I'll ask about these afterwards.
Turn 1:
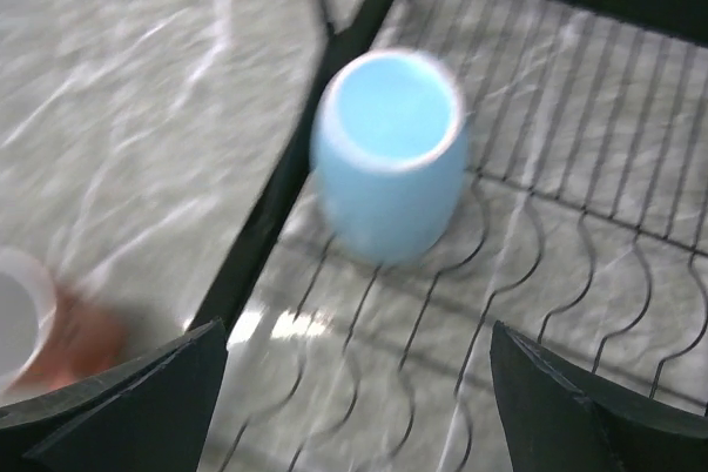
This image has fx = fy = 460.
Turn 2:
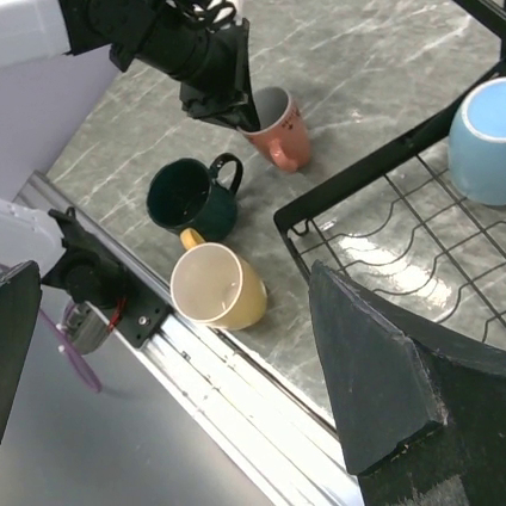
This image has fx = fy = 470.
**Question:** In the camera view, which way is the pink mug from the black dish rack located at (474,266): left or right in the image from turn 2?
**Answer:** Left.

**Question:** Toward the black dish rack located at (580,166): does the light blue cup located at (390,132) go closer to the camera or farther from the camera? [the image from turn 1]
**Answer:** Farther.

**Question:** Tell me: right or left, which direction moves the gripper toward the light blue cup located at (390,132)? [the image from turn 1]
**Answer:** Right.

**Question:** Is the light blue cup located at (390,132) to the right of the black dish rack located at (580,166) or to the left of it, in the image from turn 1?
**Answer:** Left.

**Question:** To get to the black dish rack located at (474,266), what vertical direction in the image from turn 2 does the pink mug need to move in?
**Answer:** Down.

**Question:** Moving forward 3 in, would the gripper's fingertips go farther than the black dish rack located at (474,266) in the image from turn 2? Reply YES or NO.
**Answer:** NO.

